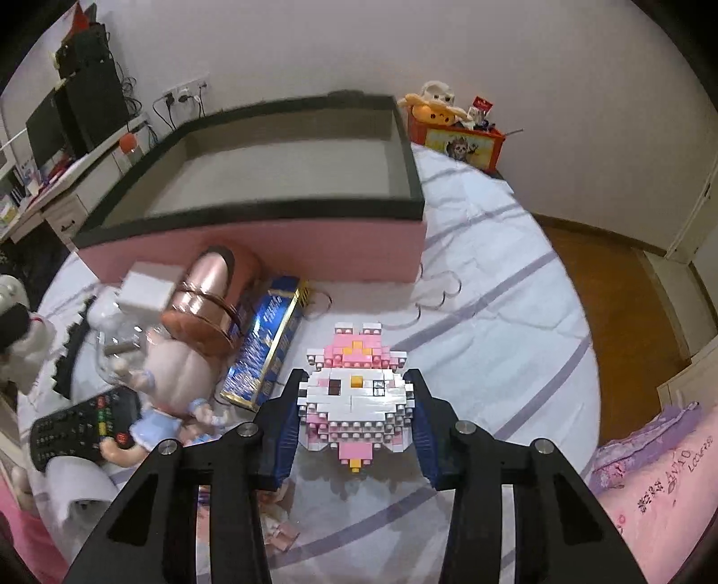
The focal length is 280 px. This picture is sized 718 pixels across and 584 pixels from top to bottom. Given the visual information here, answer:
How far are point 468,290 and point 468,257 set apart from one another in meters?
0.029

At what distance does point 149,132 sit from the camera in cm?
79.3

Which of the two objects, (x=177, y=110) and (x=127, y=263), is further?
(x=177, y=110)

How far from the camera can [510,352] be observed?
0.137 metres

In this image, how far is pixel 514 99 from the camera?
751 mm

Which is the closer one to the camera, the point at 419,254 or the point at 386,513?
the point at 386,513

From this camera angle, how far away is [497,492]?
0.162 ft

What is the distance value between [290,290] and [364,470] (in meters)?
0.100

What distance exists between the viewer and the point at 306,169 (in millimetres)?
244

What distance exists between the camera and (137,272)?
0.150m

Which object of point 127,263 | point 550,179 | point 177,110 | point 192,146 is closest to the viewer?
point 127,263

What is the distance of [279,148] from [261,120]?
0.051m

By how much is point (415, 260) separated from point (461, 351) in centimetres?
5.7

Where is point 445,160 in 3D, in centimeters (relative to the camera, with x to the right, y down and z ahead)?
(10.0, -16.1, 25.9)

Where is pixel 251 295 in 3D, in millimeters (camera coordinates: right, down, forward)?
(-57, -7, 149)

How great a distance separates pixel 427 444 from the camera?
7.7 cm

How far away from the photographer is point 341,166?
0.802 ft
